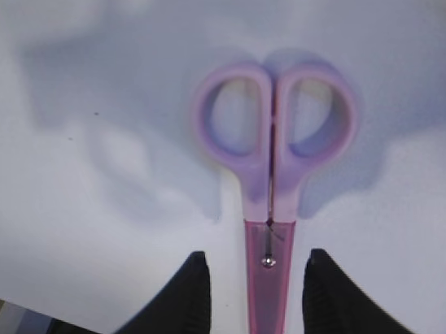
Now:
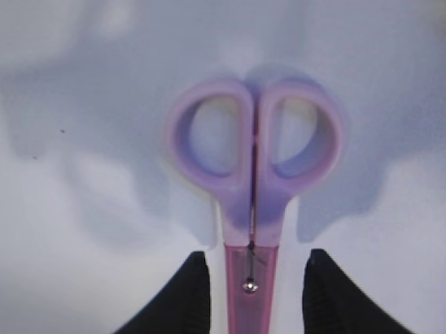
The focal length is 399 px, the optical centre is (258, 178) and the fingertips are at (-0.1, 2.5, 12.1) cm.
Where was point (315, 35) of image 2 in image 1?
[330, 20]
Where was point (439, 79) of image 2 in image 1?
out of view
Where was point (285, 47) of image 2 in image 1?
[301, 32]
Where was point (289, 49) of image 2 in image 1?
[305, 34]
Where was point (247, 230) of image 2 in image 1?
[266, 207]
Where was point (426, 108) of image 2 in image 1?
[435, 89]
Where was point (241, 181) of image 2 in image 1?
[260, 160]
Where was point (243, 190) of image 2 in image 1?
[262, 168]
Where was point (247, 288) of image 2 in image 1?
[265, 263]
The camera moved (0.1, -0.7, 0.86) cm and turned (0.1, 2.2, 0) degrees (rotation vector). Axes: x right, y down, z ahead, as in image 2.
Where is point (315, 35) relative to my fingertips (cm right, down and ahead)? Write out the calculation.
In image 1: (330, 20)
Lens distortion: small
With the camera's turn undone = (330, 20) rotated by (-0.1, -2.2, 0) degrees = (314, 22)
Disparity in y = 22 − 35 = -13 px
Pixels from centre = 22 − 178 = -156 px
Depth = (focal length × move down − pixels from centre × move ahead) / disparity = (399 × (-0.7) − (-156) × 0.86) / (-13) = (-279.3 − (-134.16)) / (-13) = -145.14 / (-13) = 11.2 cm
Right of the camera = (x − centre x) × depth / focal length = (315 − 258) × 11.2 / 399 = 1.6 cm
Down from the camera = (y − centre y) × depth / focal length = (35 − 178) × 11.2 / 399 = -4.0 cm
From the fingertips = (right, down, depth) − fingertips = (1.6, -4.0, 11.2) − (-0.1, 2.5, 12.1) = (1.7, -6.5, -0.9) cm
Between the fingers? no
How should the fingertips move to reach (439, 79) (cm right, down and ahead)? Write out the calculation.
In image 1: out of view, so can't triangulate
Estimated depth ≈ 11.7 cm
Right of the camera = (x − centre x) × depth / focal length = (439 − 258) × 11.7 / 399 = 5.3 cm
Down from the camera = (y − centre y) × depth / focal length = (79 − 178) × 11.7 / 399 = -2.9 cm
From the fingertips = (right, down, depth) − fingertips = (5.3, -2.9, 11.7) − (-0.1, 2.5, 12.1) = (5.4, -5.4, -0.4) cm
Between the fingers? no
